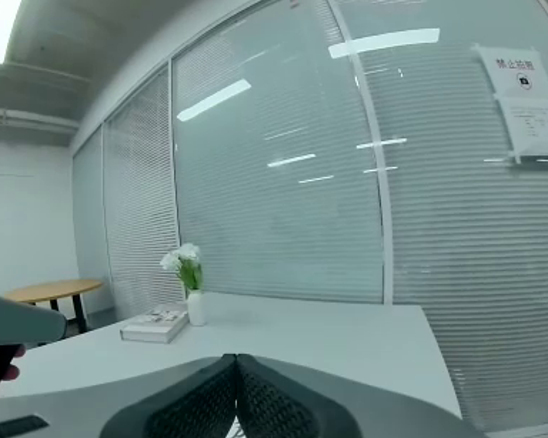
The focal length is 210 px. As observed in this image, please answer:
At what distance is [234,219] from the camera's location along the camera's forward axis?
41.58 inches

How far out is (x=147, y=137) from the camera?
1401 mm

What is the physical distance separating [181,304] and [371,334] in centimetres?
67.4

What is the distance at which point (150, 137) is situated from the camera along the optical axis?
4.539ft

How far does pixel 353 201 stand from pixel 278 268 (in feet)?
1.373

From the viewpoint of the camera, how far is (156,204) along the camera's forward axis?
1.322 metres

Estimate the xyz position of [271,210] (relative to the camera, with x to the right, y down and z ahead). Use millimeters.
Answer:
(-9, -39, 978)

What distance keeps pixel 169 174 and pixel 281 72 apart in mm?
879

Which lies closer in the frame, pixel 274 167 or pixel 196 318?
pixel 196 318

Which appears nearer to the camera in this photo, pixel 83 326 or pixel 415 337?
pixel 415 337

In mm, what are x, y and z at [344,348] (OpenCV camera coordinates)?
(181, 305, 463)

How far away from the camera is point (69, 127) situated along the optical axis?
2.036 metres

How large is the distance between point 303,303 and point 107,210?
1.895 m

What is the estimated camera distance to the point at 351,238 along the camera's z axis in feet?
2.740

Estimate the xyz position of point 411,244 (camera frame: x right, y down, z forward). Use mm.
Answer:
(508, 81, 748)

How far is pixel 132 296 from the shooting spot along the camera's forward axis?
4.785 ft

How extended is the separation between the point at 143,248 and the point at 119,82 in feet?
5.669

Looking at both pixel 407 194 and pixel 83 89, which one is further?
pixel 83 89

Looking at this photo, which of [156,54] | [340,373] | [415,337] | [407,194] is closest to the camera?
[340,373]

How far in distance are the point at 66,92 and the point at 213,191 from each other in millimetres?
3118

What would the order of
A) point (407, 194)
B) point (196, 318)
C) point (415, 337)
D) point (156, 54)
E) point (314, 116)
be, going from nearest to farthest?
point (415, 337)
point (196, 318)
point (407, 194)
point (314, 116)
point (156, 54)

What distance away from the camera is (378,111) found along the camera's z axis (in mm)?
812

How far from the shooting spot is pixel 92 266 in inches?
71.93
